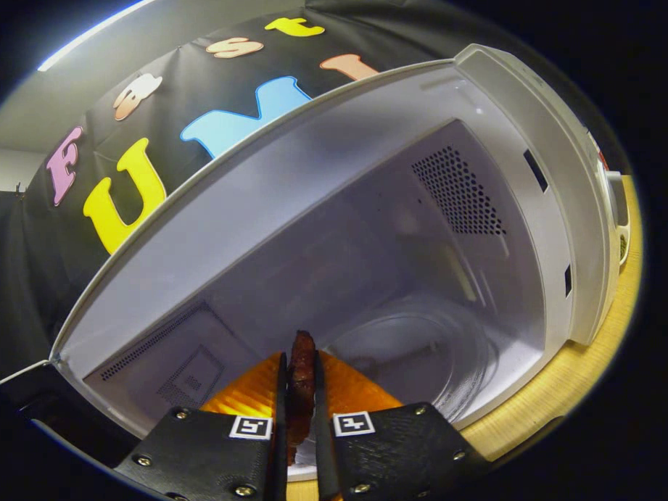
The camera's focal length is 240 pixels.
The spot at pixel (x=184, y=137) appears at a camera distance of 42.3 cm.
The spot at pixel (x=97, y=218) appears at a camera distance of 39.1 cm.
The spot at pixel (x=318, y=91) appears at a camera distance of 46.3 cm.
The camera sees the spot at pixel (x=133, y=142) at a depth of 40.8 cm.
